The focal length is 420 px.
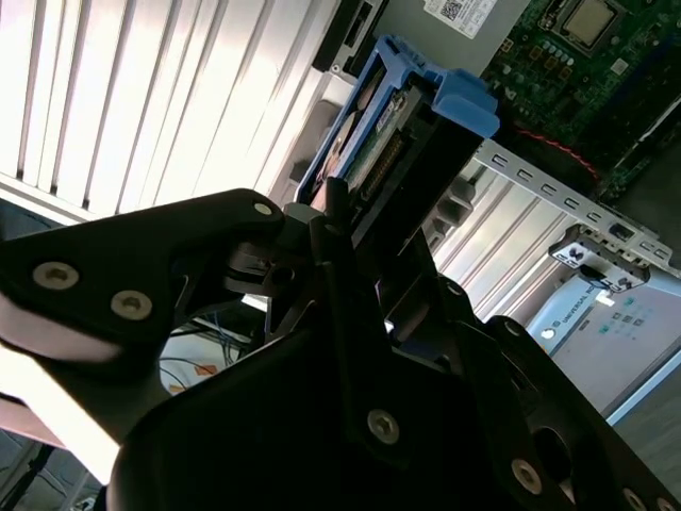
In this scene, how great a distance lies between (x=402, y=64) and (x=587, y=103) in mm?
357

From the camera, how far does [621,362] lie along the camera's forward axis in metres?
0.584

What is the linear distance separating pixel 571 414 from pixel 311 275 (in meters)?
0.068

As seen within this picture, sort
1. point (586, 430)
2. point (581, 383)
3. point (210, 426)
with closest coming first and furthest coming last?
1. point (210, 426)
2. point (586, 430)
3. point (581, 383)

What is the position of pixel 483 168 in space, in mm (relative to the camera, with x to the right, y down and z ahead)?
(162, -95, 473)

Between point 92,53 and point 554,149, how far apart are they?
1.474 feet

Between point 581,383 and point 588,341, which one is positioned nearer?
point 588,341

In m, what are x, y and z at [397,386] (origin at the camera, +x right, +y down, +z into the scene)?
(0.010, 0.024, 0.075)

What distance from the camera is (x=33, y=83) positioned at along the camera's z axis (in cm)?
44.8

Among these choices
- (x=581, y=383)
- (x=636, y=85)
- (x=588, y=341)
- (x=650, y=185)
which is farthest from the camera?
(x=581, y=383)

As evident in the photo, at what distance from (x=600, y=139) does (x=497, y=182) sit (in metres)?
0.109

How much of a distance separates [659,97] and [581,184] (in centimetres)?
13.2

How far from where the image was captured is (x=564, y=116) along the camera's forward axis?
16.67 inches

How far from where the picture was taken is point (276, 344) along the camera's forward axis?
81 mm

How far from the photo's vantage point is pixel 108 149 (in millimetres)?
485

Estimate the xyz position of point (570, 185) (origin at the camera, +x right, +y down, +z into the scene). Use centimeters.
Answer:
(17.4, -5.1, 31.4)

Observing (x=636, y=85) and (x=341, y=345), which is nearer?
(x=341, y=345)

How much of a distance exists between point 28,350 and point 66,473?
2830 millimetres

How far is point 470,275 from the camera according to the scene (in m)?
0.548

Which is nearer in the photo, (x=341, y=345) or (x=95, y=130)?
(x=341, y=345)

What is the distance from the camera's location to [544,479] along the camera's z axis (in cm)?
7.0

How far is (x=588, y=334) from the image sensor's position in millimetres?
553

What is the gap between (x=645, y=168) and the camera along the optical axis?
0.445m
